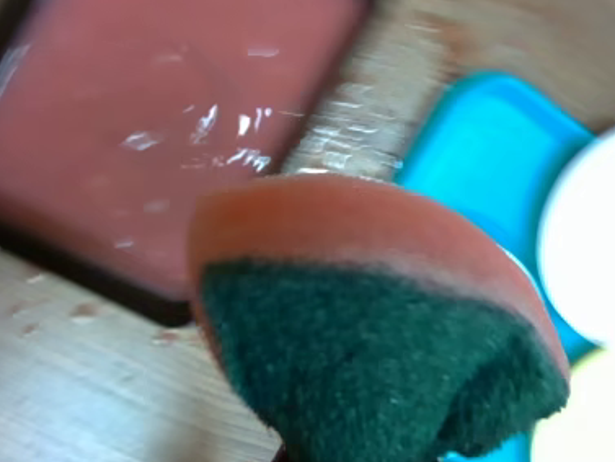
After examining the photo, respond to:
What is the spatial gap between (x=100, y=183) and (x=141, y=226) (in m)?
0.037

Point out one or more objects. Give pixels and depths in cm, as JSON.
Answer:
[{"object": "sponge", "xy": [377, 350], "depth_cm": 6.5}]

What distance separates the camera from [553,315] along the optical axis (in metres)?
0.438

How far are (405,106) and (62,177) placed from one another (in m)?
0.238

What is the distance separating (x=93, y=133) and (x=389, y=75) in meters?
0.204

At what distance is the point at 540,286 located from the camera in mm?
430

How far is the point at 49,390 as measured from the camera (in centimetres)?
38.5

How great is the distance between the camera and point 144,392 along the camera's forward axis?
397 millimetres

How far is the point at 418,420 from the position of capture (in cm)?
6.7

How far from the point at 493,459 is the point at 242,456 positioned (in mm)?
221

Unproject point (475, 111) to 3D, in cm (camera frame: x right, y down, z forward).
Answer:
(12.8, -9.0, 39.2)

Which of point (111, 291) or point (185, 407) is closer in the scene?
point (111, 291)

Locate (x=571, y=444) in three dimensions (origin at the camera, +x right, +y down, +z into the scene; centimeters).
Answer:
(24.3, 19.6, 46.5)

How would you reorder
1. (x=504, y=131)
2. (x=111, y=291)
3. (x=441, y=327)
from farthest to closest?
1. (x=504, y=131)
2. (x=111, y=291)
3. (x=441, y=327)

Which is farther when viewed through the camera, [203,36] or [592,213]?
[592,213]

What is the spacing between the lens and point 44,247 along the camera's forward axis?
0.357 m

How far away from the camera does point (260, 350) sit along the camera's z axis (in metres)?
0.067

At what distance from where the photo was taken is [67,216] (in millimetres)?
357
